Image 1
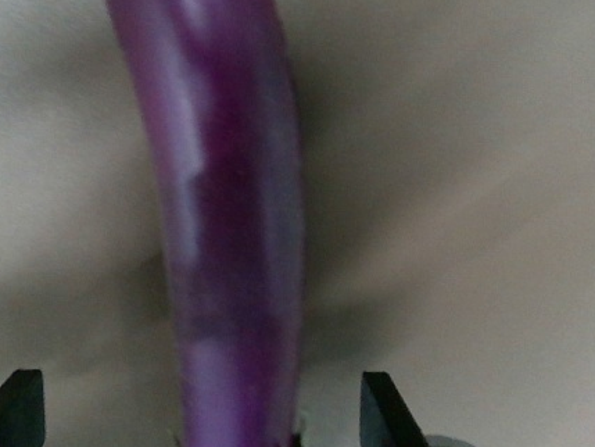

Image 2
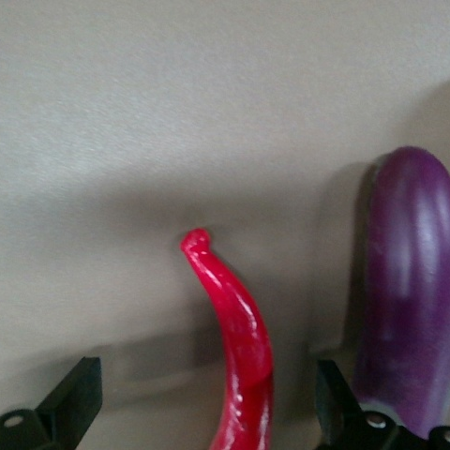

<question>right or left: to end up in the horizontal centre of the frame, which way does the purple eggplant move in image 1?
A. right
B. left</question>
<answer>A. right</answer>
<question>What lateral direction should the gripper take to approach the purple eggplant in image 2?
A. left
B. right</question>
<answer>B. right</answer>
